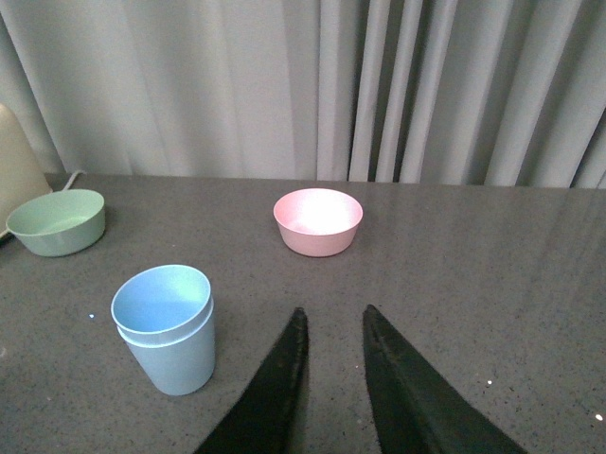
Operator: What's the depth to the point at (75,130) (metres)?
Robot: 0.70
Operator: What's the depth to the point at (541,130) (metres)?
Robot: 0.63
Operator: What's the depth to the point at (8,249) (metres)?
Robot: 0.52
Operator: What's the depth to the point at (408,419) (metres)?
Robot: 0.07
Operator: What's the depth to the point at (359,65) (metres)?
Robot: 0.58
